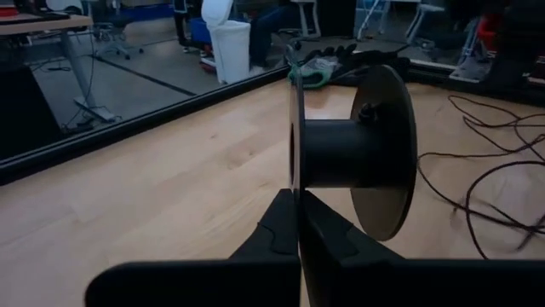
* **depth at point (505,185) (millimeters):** 292
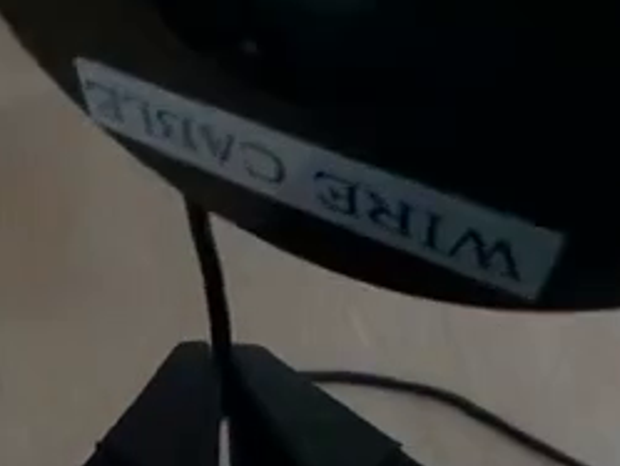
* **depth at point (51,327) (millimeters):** 157
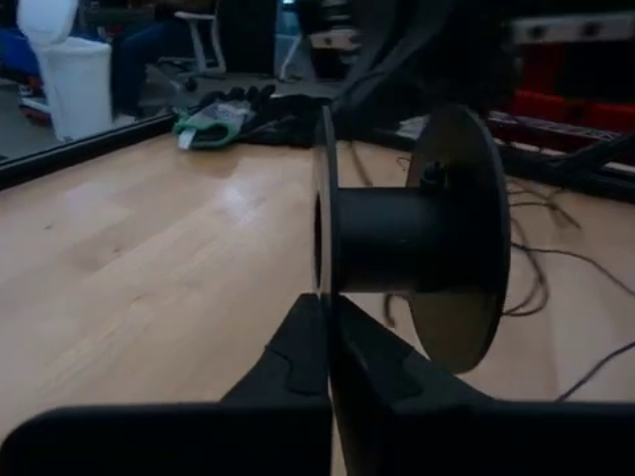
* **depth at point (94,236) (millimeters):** 340
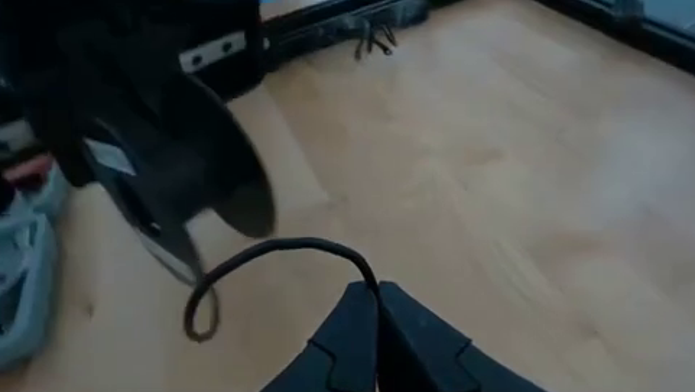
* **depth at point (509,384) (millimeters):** 61
